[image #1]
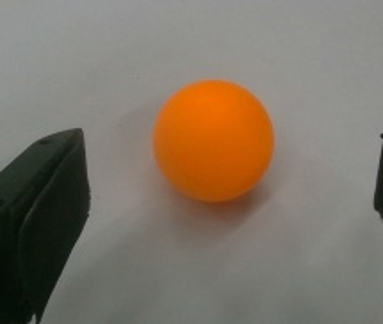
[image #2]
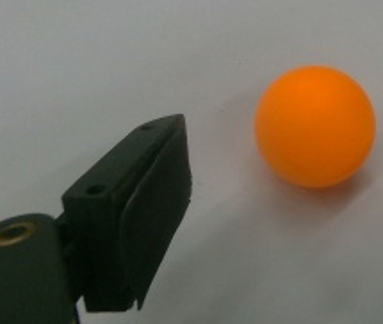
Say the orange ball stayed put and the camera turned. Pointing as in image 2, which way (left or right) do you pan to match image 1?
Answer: right
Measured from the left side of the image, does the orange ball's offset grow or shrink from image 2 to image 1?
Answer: shrink
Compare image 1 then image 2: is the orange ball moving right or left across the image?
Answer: right
